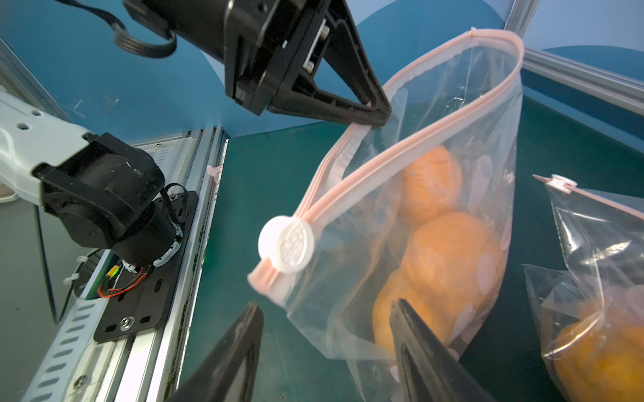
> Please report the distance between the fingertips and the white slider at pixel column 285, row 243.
approximately 3.5 cm
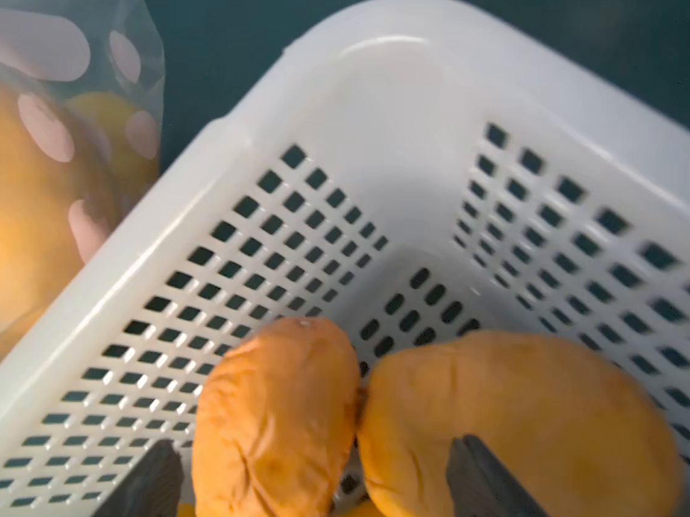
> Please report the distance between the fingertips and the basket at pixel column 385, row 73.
approximately 9.8 cm
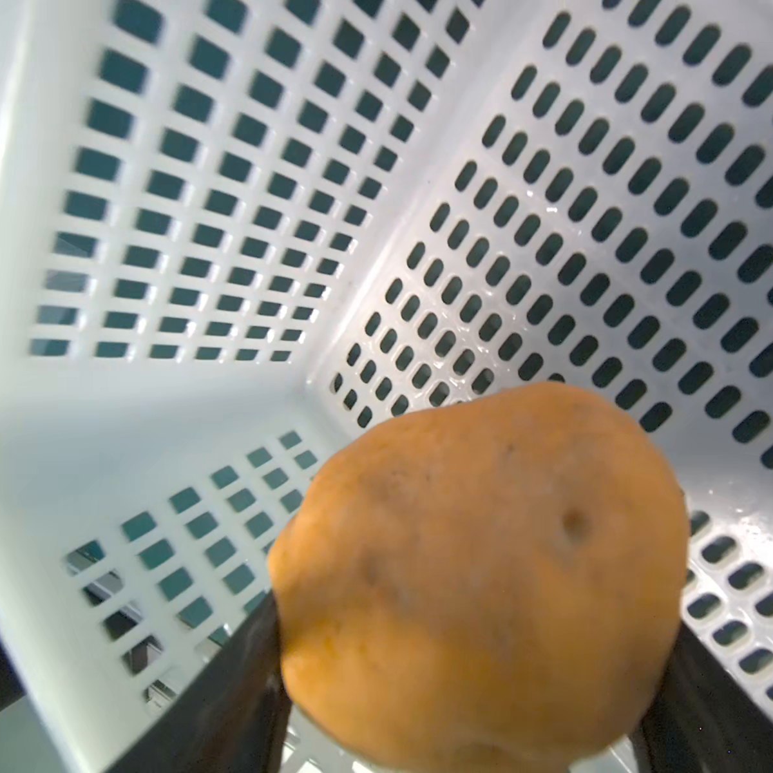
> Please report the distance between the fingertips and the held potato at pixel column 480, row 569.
approximately 3.3 cm
